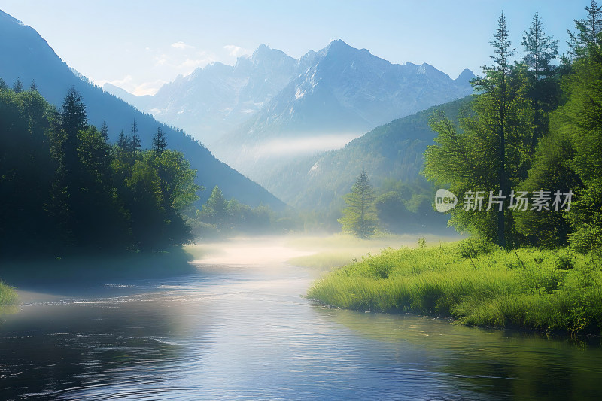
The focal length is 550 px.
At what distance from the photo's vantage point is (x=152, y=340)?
23.5m

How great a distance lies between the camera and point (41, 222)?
56.1 meters

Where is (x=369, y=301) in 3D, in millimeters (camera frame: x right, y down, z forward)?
(4021, 5889, 31938)

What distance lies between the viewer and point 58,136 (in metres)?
61.4

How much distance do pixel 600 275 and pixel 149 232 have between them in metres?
61.7

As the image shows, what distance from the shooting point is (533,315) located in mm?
23141

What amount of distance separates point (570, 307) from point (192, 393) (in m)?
15.7

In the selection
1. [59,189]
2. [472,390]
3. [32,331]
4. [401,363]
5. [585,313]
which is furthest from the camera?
[59,189]

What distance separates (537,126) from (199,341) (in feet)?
117

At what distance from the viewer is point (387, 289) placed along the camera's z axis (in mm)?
31344

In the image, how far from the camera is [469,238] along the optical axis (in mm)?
46844

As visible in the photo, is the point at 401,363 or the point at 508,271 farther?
the point at 508,271

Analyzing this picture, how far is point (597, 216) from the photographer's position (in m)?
33.4

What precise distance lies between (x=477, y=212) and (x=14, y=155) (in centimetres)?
4473

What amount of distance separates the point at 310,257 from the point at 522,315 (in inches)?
2136

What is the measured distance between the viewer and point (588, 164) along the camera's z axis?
34.8m

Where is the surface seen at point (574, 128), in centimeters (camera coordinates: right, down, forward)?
(1777, -469, 3553)

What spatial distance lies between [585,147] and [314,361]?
25.2m

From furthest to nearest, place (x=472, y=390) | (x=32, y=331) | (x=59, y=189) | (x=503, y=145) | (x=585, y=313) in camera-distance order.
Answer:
(x=59, y=189) > (x=503, y=145) > (x=32, y=331) > (x=585, y=313) > (x=472, y=390)

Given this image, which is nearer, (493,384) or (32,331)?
(493,384)

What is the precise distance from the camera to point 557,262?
1089 inches

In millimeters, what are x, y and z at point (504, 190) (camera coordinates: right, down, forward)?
(15784, -759, 42406)

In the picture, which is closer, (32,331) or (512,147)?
(32,331)
